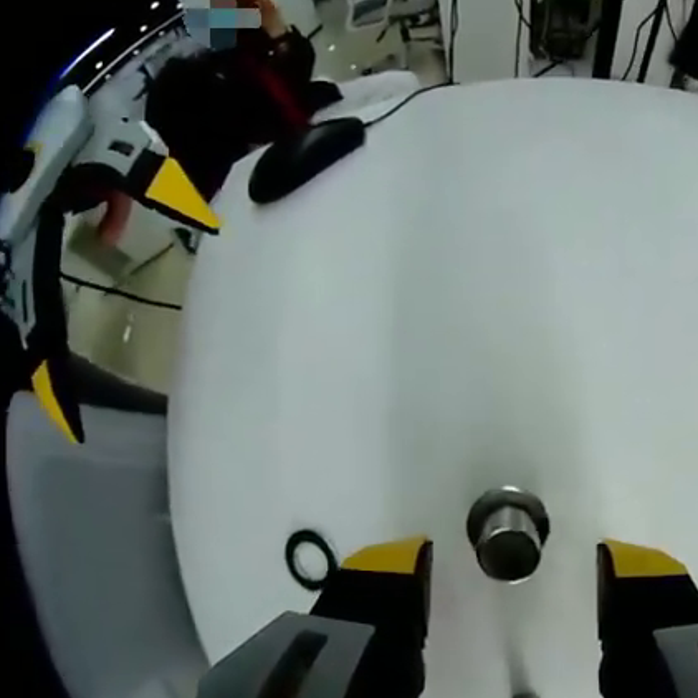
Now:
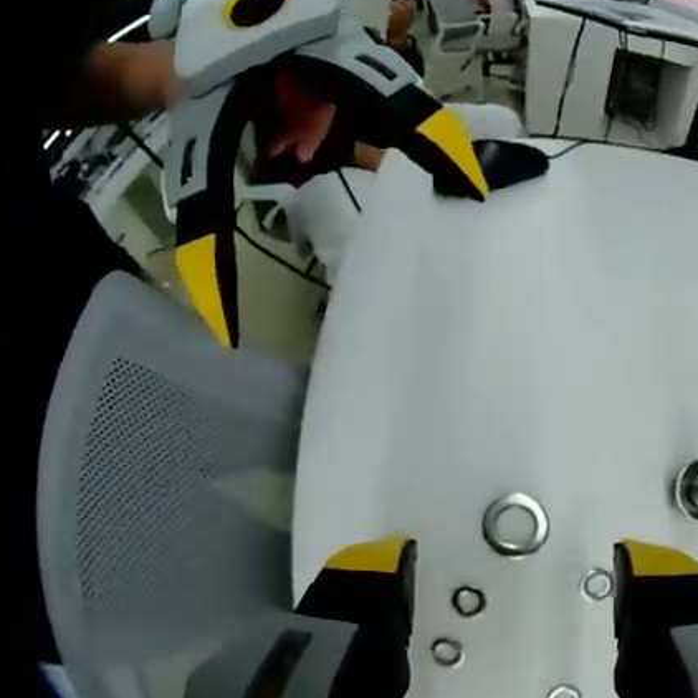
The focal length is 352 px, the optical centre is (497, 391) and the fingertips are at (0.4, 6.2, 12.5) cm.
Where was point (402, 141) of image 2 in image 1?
[148, 203]
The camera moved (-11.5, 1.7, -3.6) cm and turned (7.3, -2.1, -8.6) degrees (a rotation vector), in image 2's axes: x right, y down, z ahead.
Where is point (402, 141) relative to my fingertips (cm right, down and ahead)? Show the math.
Match in image 1: (148, 203)
Lens distortion: too large to triangulate
Depth by eye ≈ 13.2 cm
Right of the camera ≈ -4.5 cm
Down from the camera ≈ -11.9 cm
Offset = (right, down, depth) - fingertips = (-4.5, -11.9, 13.2) - (0.4, 6.2, 12.5) = (-4.9, -18.1, 0.7) cm
Between the fingers? no
